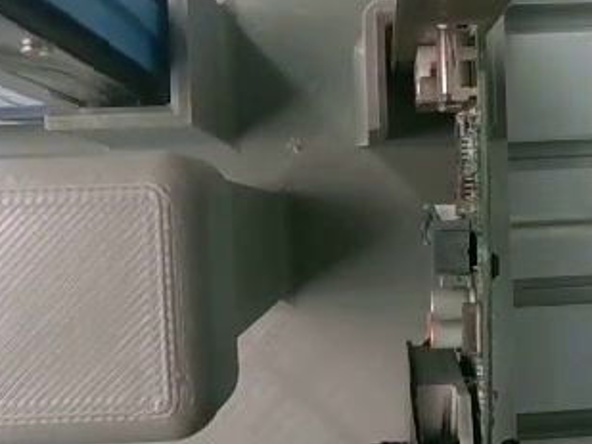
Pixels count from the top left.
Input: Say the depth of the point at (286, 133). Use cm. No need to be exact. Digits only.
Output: 22
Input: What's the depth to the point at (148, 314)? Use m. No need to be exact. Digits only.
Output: 0.08
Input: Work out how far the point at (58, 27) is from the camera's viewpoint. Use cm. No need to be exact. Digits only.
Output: 13
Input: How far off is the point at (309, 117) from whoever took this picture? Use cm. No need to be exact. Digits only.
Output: 21
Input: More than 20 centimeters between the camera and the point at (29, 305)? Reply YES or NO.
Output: NO
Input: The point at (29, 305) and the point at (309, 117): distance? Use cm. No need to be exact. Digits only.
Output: 15
